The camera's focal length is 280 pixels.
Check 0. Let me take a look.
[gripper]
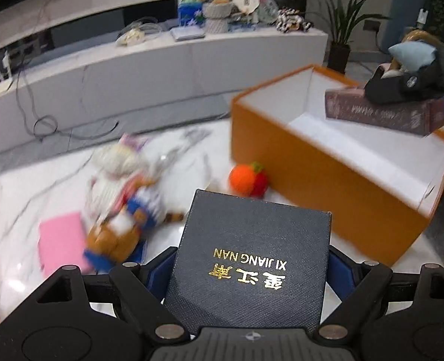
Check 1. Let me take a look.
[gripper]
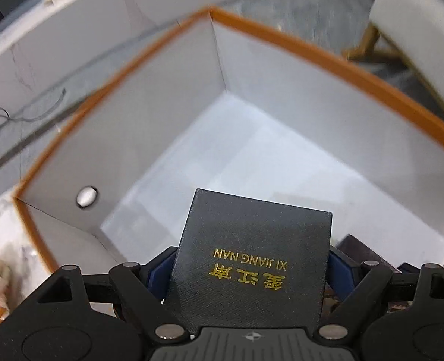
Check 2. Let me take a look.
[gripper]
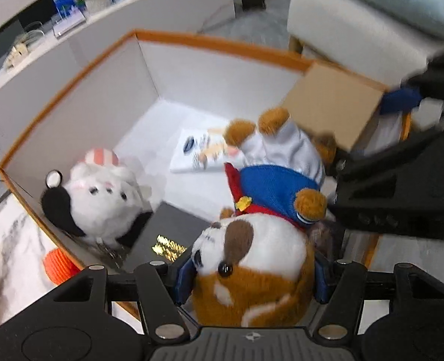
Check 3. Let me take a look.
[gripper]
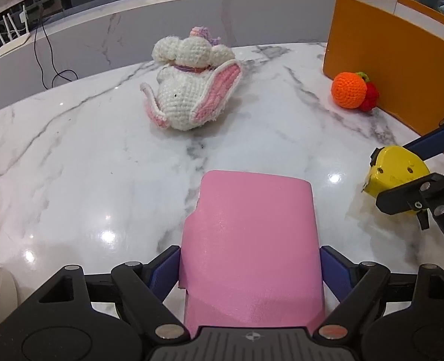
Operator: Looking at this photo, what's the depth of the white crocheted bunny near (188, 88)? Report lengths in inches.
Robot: 9.7
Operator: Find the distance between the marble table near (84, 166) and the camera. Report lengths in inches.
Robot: 10.1
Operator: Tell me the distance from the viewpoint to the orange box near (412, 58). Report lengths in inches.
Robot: 8.7
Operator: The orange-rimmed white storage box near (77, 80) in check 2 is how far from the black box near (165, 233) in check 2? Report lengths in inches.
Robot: 7.2
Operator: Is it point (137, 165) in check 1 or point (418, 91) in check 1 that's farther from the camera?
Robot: point (418, 91) in check 1
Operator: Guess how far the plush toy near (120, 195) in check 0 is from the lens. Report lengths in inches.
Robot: 13.8
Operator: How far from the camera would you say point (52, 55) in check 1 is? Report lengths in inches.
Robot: 35.3
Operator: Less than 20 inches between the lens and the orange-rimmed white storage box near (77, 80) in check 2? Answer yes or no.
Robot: yes
